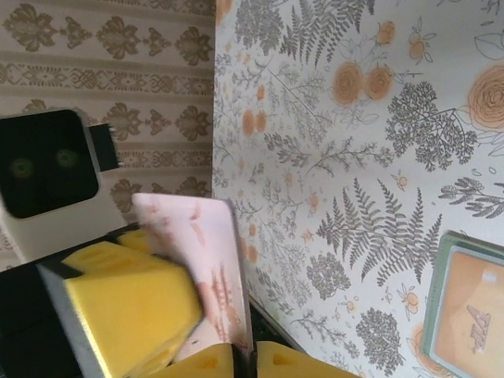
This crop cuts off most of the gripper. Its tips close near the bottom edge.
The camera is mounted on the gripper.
The lateral move that lines the hand up with the tan card at (487, 309) is 17 centimeters to the right.
To point right at the pale pink card at (193, 231), I need to shift 1 centimeter to the left and 3 centimeters up.
Moving straight along its axis, the tool tip reaches the level of the tan card at (487, 309) after 13 centimeters.
From the viewpoint of this photo, the pale pink card at (193, 231) is 9 centimeters away.
